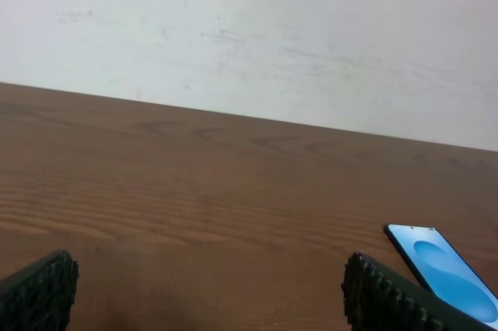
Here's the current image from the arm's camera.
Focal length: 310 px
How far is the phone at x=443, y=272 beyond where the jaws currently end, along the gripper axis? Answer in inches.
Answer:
7.2 inches
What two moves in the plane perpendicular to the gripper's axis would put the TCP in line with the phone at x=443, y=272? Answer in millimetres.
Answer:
Right: 255 millimetres; down: 192 millimetres
